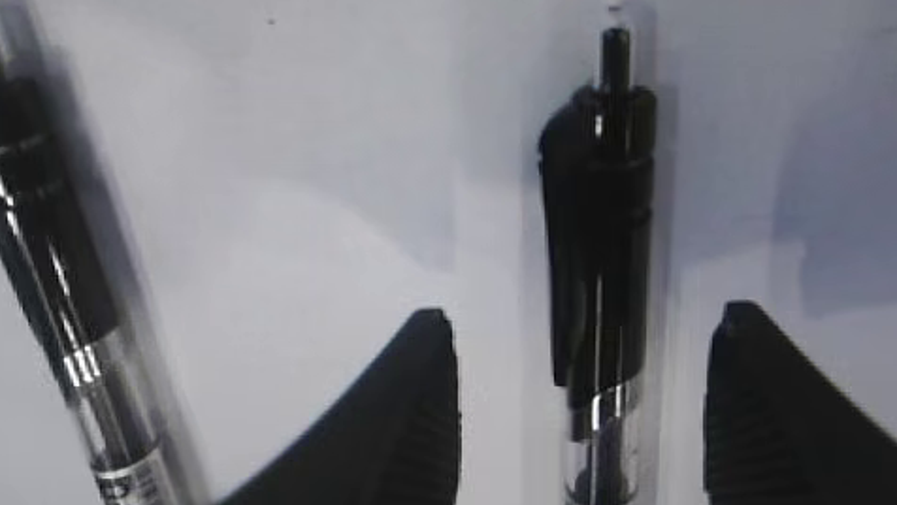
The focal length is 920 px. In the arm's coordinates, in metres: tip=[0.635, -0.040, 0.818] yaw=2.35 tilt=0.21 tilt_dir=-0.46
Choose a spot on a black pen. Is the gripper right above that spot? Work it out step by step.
Black pen: at (602, 345)
Where the gripper would land: (587, 290)
Gap right in the picture ≈ 0.002 m
Gap up in the picture ≈ -0.008 m
Picture right, in the arm's axes = (cos(yaw), sin(yaw)) = (cos(2.35), sin(2.35)) = (-0.703, 0.711)
Picture up, in the arm's axes = (-sin(yaw), cos(yaw)) = (-0.711, -0.703)
Move = gap right · picture right + gap up · picture up = 0.002 · (-0.703, 0.711) + (-0.008) · (-0.711, -0.703) = (0.004, 0.007) m
New position = tip + move = (0.635, -0.040) + (0.004, 0.007) = (0.639, -0.033) m
Length of the move = √(0.004² + 0.007²) = 0.008 m
Lined up (within 0.02 m)? 0.008 < 0.02, so yes
